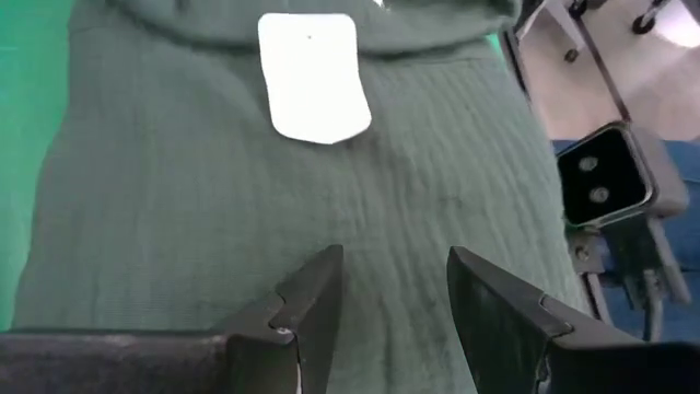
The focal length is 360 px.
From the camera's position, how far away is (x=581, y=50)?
2.057m

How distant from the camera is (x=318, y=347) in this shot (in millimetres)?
74

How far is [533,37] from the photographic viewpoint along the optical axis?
1964mm

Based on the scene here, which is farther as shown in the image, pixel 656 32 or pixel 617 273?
pixel 656 32

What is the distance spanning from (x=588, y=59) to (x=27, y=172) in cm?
257.0

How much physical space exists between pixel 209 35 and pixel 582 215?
0.195 metres

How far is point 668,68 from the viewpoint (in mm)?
2280

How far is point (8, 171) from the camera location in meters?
0.124

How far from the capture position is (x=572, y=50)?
77.78 inches

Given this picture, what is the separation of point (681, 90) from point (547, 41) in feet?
3.292

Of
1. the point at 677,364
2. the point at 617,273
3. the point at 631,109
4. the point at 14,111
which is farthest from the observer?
the point at 631,109

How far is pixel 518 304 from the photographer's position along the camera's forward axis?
0.222 feet

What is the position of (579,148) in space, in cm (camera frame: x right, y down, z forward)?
(12.0, -2.8, 18.6)

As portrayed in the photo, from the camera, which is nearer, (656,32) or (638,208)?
(638,208)

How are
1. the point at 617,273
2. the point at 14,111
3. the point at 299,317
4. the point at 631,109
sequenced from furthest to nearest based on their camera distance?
the point at 631,109, the point at 617,273, the point at 14,111, the point at 299,317

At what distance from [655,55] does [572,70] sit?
0.879 metres

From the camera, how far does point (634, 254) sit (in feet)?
0.551

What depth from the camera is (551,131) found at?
5.445ft

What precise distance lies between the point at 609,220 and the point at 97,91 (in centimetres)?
22.6

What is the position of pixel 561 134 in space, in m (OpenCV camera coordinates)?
(0.995, -0.318, 1.676)

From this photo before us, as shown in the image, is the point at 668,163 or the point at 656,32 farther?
the point at 656,32

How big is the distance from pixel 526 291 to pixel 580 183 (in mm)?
139

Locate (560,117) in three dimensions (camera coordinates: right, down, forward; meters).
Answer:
(1.021, -0.409, 1.729)
